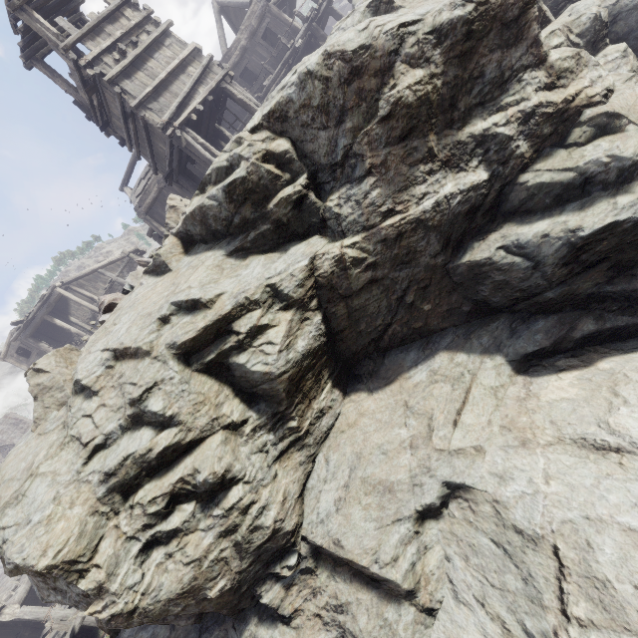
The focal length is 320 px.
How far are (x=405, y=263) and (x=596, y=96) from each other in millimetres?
2955

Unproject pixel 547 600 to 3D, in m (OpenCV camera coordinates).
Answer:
(2.13, 2.62, 2.97)

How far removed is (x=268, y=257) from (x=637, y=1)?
7678mm

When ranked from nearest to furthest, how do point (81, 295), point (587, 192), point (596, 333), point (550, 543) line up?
point (550, 543), point (587, 192), point (596, 333), point (81, 295)

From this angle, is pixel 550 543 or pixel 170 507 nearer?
pixel 550 543

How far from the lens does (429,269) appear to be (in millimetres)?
4715

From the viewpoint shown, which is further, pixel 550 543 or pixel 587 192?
pixel 587 192

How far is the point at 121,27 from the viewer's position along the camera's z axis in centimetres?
1105

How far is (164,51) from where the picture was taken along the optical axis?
1153cm

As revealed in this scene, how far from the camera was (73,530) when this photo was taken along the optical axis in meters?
3.95

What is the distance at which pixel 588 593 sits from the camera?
8.98 ft

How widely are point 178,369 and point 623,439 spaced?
16.9ft

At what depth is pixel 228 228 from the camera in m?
5.32

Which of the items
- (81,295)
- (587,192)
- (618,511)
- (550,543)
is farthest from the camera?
(81,295)

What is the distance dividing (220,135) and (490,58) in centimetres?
1423

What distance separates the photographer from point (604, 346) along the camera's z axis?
14.3 feet

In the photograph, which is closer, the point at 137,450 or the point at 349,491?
the point at 137,450

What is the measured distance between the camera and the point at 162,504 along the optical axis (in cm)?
414

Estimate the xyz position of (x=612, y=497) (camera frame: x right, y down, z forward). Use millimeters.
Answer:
(2721, 1659, 2957)

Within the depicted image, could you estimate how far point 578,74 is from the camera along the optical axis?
405 centimetres

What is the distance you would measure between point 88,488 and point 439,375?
513cm

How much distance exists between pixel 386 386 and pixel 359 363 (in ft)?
2.16

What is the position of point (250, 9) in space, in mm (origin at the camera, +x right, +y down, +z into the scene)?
(-3883, -17602, 18141)
